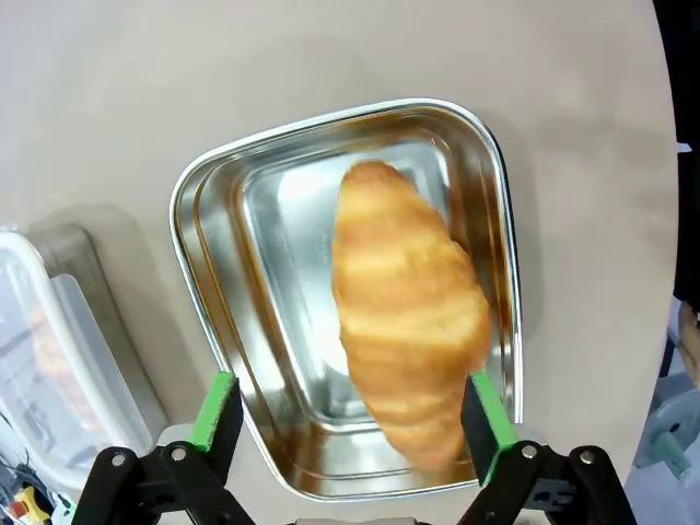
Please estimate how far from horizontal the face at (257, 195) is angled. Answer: 23°
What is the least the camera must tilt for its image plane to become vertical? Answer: 70°
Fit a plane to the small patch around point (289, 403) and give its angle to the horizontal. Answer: 77°
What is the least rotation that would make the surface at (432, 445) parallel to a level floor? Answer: 7°
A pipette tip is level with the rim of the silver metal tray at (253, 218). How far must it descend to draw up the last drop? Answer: 0.054 m
